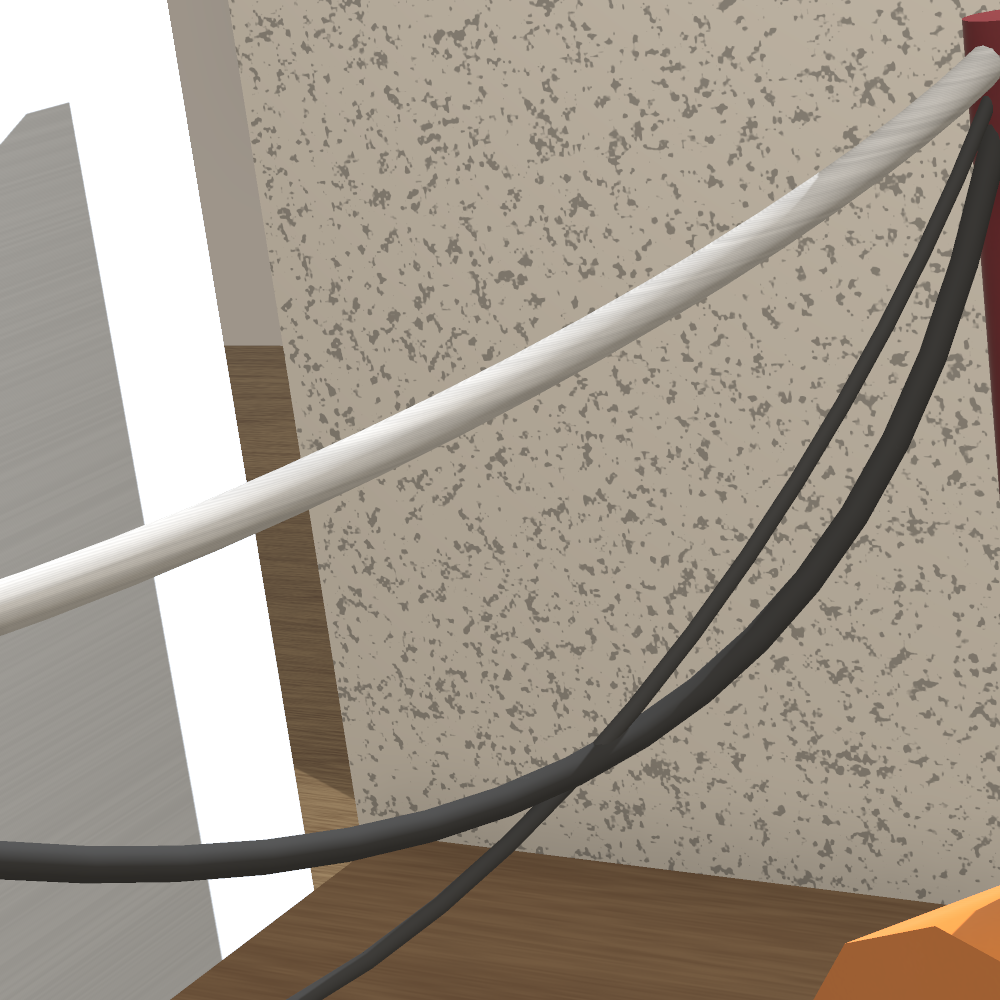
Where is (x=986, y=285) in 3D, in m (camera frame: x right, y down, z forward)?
(0.104, -0.046, 0.536)

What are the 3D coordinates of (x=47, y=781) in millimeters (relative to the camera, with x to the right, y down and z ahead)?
(-149, 93, 824)

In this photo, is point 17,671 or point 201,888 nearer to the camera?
point 17,671

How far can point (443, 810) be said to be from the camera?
17.66 inches

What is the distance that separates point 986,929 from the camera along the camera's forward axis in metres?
0.32

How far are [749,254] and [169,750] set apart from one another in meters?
0.45

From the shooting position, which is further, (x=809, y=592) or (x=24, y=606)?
(x=809, y=592)

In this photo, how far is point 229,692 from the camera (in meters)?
0.91

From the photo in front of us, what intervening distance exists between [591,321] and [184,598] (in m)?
0.45

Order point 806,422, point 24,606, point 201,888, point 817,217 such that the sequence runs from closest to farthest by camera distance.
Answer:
point 24,606
point 817,217
point 806,422
point 201,888

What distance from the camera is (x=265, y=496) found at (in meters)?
0.41

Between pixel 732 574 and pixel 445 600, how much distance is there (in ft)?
1.22

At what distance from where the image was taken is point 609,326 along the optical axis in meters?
0.46

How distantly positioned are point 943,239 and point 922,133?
0.22m

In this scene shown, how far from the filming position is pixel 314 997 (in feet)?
1.43

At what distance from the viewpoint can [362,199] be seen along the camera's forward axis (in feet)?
2.70

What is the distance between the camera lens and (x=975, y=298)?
0.72m

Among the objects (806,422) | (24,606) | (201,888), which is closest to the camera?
(24,606)

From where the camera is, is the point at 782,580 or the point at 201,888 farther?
the point at 201,888

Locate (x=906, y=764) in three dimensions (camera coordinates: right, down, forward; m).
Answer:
(0.127, 0.083, 0.782)

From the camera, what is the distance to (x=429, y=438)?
1.417 feet

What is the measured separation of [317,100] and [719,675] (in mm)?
383

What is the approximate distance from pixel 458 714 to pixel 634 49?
244mm
